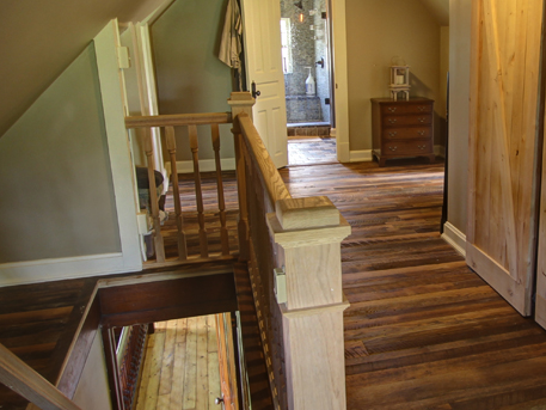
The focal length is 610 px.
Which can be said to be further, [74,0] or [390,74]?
[390,74]

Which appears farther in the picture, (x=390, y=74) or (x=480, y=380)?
(x=390, y=74)

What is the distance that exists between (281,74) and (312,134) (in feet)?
10.7

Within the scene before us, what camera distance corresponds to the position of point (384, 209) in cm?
504

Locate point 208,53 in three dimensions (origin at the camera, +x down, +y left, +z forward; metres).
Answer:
(-1.57, 0.61, 6.48)

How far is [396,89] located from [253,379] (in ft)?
15.1

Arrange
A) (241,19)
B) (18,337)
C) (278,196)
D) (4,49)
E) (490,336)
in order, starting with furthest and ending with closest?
(241,19), (18,337), (490,336), (4,49), (278,196)

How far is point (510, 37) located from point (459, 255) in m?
1.53

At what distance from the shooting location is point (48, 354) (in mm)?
3201

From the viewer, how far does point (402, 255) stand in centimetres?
399

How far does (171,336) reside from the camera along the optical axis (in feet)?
23.6

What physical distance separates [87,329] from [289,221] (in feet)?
8.64

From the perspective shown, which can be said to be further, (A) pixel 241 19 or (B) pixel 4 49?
(A) pixel 241 19

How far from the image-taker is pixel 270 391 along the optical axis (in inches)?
98.2

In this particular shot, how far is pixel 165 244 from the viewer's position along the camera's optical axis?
4.53m

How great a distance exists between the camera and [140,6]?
426cm

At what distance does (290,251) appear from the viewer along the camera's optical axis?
1.33 meters

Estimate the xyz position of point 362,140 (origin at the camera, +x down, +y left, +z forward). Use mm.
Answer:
(-756, -1069, 7017)

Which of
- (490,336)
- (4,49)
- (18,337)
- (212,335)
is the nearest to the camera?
(4,49)

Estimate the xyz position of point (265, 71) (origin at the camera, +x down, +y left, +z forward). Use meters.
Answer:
(-1.36, 0.03, 6.25)

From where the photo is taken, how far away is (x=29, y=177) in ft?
12.6

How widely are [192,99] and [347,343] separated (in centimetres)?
426

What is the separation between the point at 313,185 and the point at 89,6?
11.3ft
